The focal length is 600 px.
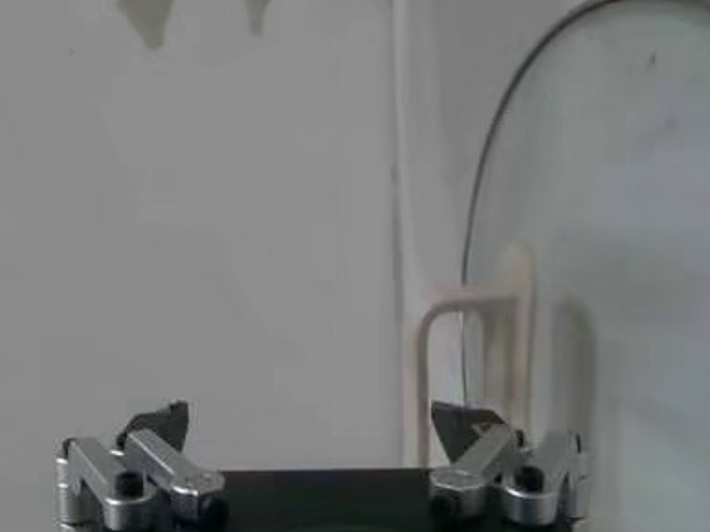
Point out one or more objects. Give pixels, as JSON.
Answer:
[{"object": "handle", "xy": [476, 342]}]

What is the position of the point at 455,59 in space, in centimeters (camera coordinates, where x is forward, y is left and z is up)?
(39.8, -6.3, 13.2)

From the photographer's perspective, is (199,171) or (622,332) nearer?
(622,332)

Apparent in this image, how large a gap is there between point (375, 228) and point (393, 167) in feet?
0.202

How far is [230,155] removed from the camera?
1.918ft

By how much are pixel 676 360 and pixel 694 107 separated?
0.074 meters

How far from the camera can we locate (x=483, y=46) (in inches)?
13.66

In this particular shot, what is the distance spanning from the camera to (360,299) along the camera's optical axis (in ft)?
1.983

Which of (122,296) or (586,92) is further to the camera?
(122,296)

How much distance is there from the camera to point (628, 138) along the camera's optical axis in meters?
0.212

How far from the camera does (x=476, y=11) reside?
357 mm

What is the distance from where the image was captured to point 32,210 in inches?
22.23

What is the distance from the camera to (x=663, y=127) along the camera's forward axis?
7.66 inches

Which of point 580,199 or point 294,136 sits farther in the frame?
point 294,136

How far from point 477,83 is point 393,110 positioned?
0.801ft

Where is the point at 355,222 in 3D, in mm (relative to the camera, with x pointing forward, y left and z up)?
(601, 2, 42)

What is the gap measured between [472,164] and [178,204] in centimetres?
31.8

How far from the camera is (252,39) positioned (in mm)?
583
